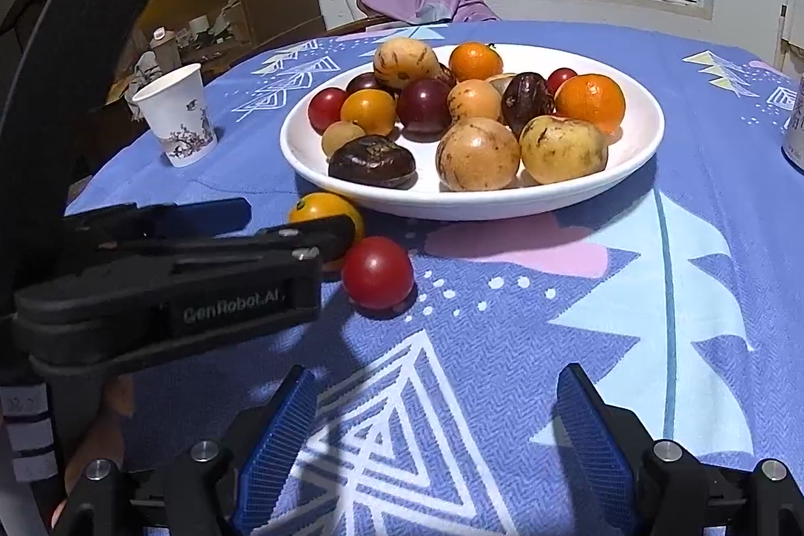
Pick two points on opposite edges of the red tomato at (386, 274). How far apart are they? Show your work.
Real size ≈ 3.0 cm
Edge pixels: (342, 280), (413, 271)
Size in pixels = √((413 - 342)² + (280 - 271)²) = 72 px
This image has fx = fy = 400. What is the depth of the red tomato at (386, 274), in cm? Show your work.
Depth = focal length · real size / size in pixels = 400 · 3.0 / 72 = 16.7 cm
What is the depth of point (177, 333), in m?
0.080
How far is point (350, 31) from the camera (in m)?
1.023
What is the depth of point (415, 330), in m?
0.167
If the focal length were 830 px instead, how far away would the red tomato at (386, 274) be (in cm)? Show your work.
Depth = focal length · real size / size in pixels = 830 · 3.0 / 72 = 34.6 cm
